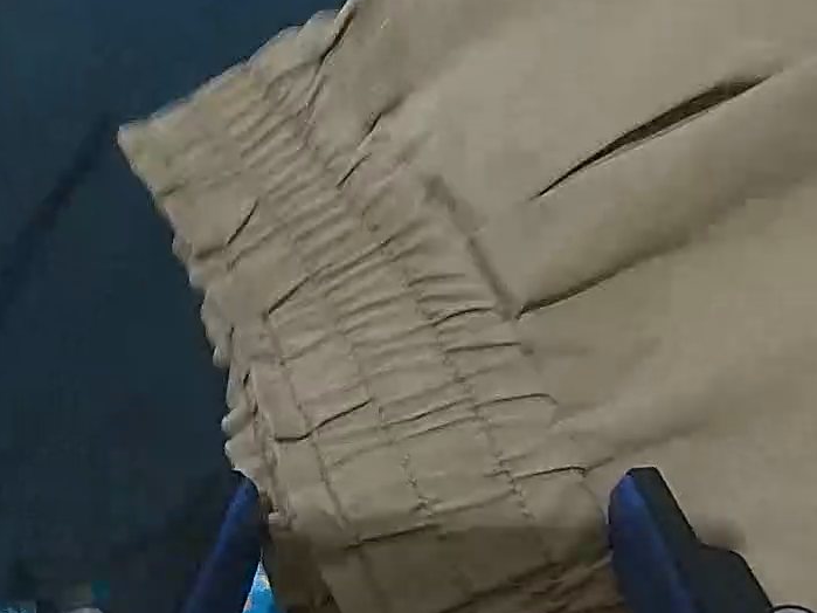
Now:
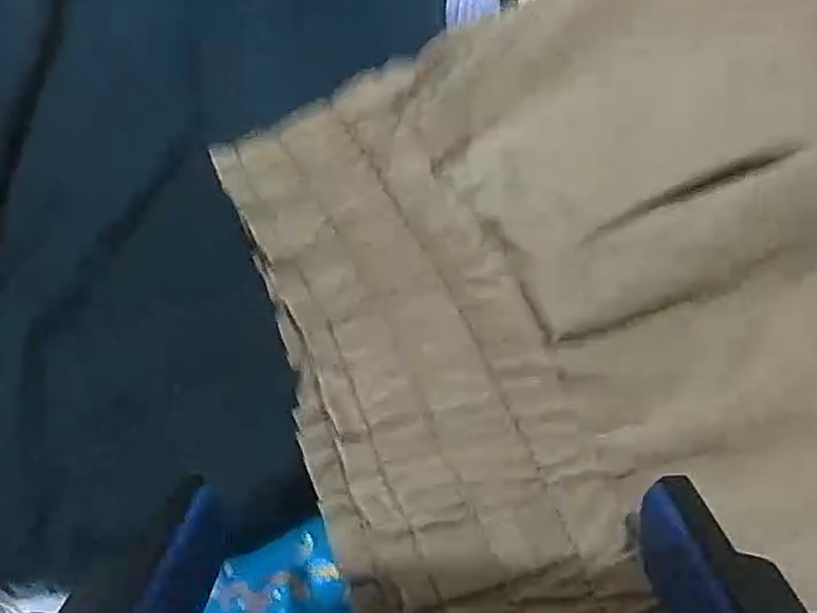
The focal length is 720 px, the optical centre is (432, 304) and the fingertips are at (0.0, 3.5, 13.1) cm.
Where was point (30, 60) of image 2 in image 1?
out of view
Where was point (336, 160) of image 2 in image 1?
[258, 128]
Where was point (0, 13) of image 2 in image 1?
out of view
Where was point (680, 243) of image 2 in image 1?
[645, 188]
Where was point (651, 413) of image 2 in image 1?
[626, 386]
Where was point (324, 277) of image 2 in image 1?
[251, 259]
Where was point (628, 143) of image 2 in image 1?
[577, 83]
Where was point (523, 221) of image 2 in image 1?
[469, 178]
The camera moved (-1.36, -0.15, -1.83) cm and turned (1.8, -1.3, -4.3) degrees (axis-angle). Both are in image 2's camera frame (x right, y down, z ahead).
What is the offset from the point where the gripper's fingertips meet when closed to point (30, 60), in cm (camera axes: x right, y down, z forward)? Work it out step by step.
Same point in image 1: out of view, so can't triangulate
Depth ≈ 21.6 cm
Right of the camera ≈ -14.2 cm
Down from the camera ≈ -8.7 cm
Offset = (right, down, depth) − fingertips = (-14.2, -8.7, 21.6) − (0.0, 3.5, 13.1) = (-14.2, -12.2, 8.5) cm
Between the fingers? no
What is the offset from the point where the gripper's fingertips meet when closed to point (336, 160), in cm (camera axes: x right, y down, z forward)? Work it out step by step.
Same point in image 1: (258, 128)
Lens distortion: too large to triangulate
Depth ≈ 17.4 cm
Right of the camera = (x − centre x) × depth / focal length = (336 − 432) × 17.4 / 720 = -2.3 cm
Down from the camera = (y − centre y) × depth / focal length = (160 − 304) × 17.4 / 720 = -3.5 cm
Offset = (right, down, depth) − fingertips = (-2.3, -3.5, 17.4) − (0.0, 3.5, 13.1) = (-2.3, -7.0, 4.3) cm
Between the fingers? no
